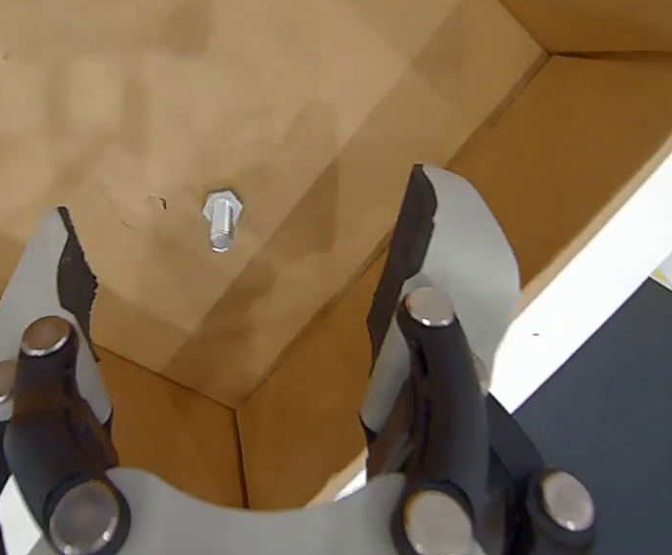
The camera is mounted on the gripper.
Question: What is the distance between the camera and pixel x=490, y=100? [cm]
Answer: Approximately 17.9 centimeters

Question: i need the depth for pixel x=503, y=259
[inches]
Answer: Approximately 3.8 inches

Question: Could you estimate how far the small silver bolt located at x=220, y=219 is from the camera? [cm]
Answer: Approximately 16.4 centimeters

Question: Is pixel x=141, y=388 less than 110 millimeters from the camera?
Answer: No

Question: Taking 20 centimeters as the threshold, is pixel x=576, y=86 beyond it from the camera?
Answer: No

